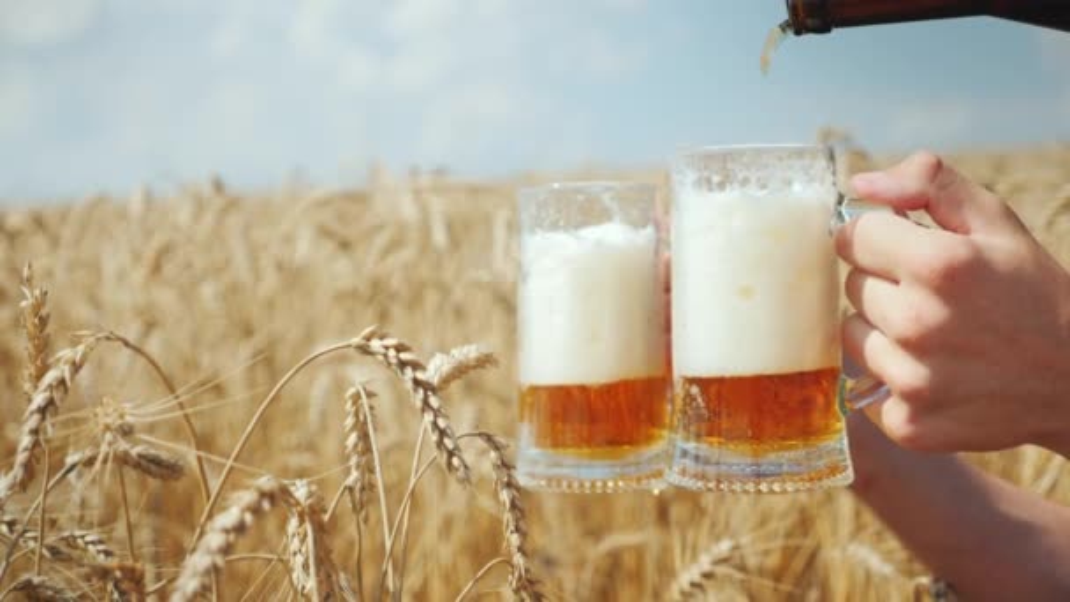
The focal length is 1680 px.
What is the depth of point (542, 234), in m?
0.76
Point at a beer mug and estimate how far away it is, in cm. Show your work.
Location: (757, 323)
Opposite edges: (750, 146), (764, 488)
Size in the image = sqrt((764 - 750)^2 + (488 - 146)^2) = 342 px
True size: about 14.6 cm
Distance = focal length * true size / size in the image = 1680 * 14.6 / 342 = 71.7 cm
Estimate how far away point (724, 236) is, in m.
0.72
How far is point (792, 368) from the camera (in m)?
0.71
